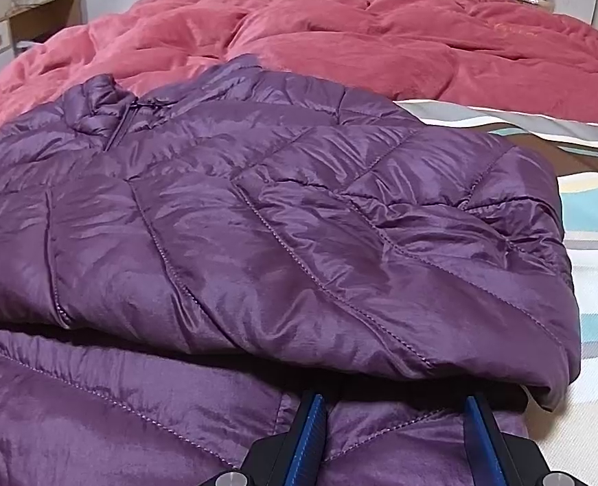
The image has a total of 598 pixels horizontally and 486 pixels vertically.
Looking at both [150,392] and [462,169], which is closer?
[150,392]

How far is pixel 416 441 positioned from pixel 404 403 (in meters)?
0.012

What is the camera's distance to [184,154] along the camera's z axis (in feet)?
0.692

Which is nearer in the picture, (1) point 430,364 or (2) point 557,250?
(1) point 430,364

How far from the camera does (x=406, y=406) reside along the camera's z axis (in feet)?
0.360

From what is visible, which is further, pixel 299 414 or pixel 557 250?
pixel 557 250

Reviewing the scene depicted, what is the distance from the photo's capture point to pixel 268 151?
199 mm

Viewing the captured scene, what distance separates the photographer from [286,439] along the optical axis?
89 millimetres

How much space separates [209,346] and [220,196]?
6.5cm

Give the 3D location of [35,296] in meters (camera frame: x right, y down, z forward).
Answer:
(-0.105, 0.016, 0.142)

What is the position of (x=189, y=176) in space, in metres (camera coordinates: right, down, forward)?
(-0.049, -0.030, 0.182)

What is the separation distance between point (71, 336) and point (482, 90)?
53.0 cm

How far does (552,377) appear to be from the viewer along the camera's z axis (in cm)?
9.8

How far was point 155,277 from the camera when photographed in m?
0.134

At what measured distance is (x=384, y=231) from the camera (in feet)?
0.488

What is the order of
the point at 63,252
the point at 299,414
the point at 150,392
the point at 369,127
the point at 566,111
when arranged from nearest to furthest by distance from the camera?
1. the point at 299,414
2. the point at 150,392
3. the point at 63,252
4. the point at 369,127
5. the point at 566,111

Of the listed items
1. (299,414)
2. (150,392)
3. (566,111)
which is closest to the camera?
(299,414)

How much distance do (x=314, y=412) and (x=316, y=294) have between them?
34mm

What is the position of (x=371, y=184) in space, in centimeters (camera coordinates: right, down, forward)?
(2.9, -2.5, 17.4)

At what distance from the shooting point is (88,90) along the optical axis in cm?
31.9

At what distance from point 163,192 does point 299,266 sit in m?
0.081

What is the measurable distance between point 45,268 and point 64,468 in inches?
3.12

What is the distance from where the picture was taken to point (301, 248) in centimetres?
13.7
